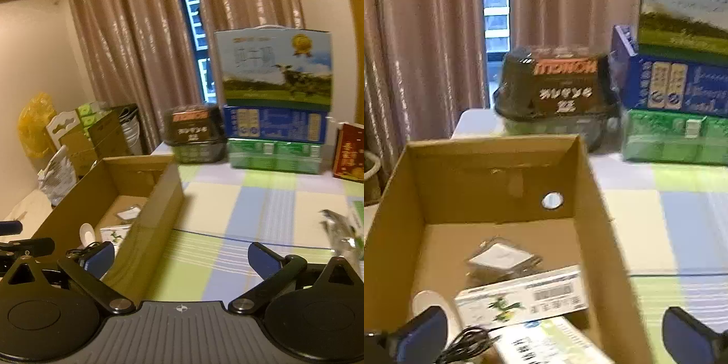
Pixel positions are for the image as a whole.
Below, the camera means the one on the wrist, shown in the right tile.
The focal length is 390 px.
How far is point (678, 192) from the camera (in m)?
0.59
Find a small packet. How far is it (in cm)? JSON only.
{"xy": [502, 259], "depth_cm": 41.5}
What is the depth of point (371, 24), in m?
1.29
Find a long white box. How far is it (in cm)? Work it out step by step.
Position in the image: (523, 296)
Endpoints: (459, 314), (584, 287)
Size in the image = sqrt((584 - 459)^2 + (314 - 287)^2) = 128 px
Actual size ≈ 12.5 cm
Depth = focal length * actual size / size in the image = 390 * 12.5 / 128 = 38.1 cm
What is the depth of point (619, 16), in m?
1.41
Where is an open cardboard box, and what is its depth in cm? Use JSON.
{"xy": [606, 220], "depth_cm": 34.2}
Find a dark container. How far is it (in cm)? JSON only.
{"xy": [559, 87], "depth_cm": 57.3}
